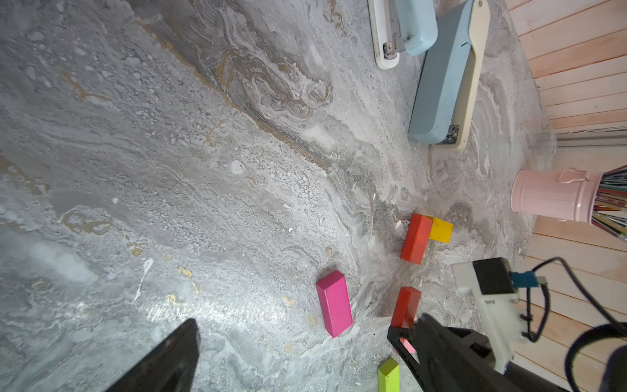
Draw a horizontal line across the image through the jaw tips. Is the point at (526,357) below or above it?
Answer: The point at (526,357) appears below the jaw tips in the image.
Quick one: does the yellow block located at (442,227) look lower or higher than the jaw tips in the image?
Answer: In the image, the yellow block located at (442,227) appears higher than the jaw tips.
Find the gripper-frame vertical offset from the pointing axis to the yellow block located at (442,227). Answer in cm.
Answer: It's 8 cm down.
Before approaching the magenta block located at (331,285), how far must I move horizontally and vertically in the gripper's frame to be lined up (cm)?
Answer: You'd move 2 cm right and 8 cm down.
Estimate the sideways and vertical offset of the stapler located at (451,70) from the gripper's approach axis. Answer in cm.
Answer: Shift 15 cm right and 10 cm up.
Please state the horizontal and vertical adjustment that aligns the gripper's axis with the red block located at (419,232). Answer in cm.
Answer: Go 14 cm right and 7 cm down.
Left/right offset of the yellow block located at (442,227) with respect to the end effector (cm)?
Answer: That's 19 cm right.
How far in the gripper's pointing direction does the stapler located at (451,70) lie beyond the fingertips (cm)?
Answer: 21 cm more.
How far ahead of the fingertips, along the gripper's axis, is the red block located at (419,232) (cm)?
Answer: About 17 cm along the axis.
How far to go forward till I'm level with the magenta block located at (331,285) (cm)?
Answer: Approx. 10 cm.
